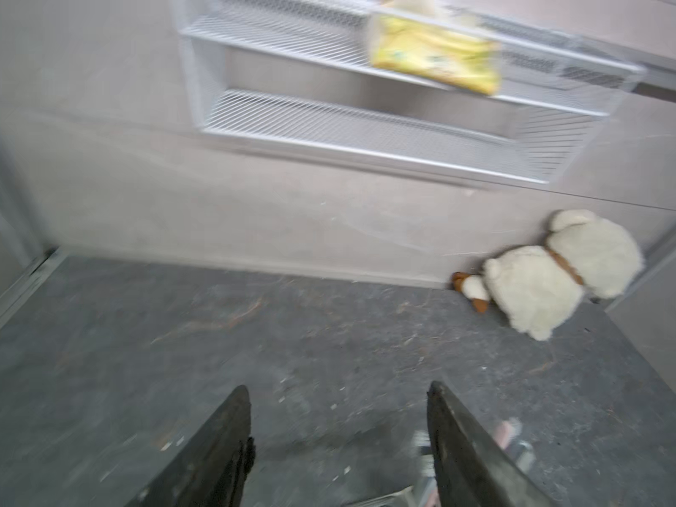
Question: lateral offset of the yellow packet from the gripper fingers?
Answer: right by 0.067m

Question: Would a 0.5m advance of the TCP along its approach vector fall short of the yellow packet? Yes or no?
Answer: no

